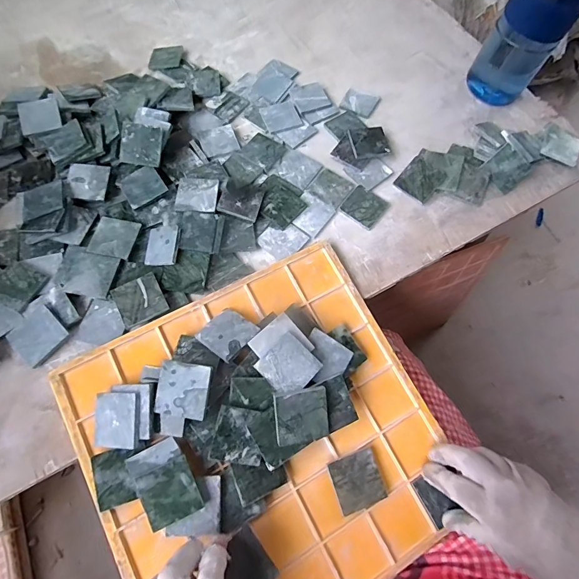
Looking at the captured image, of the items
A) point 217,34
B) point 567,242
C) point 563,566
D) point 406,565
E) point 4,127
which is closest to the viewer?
point 563,566

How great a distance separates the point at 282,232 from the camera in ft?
1.504

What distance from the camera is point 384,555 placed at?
14.38 inches

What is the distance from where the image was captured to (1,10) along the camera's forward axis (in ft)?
1.887

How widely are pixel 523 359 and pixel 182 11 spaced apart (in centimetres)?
97.9

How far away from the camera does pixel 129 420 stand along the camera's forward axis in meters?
0.354

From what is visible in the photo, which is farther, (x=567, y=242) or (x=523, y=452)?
(x=567, y=242)

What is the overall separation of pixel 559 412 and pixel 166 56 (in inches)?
40.16

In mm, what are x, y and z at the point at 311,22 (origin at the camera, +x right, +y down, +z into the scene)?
(35, -443, 616)

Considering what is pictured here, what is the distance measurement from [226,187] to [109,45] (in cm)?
34.6

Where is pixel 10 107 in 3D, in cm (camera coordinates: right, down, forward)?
(-37.1, -24.2, 49.2)

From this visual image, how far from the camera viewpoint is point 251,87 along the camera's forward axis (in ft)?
1.771

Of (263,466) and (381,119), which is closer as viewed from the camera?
(263,466)

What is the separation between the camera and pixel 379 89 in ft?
1.829

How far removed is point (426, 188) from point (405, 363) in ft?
0.716

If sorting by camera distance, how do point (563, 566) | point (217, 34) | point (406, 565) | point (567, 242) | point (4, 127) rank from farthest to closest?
point (567, 242) → point (217, 34) → point (4, 127) → point (406, 565) → point (563, 566)

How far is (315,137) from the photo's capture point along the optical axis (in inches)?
20.46

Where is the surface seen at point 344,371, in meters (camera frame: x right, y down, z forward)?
(0.055, 0.081, 0.385)

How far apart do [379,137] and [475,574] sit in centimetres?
48.0

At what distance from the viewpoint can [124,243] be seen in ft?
1.412

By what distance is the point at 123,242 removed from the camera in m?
0.431

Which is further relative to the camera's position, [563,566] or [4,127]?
[4,127]

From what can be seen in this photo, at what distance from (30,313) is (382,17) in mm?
689
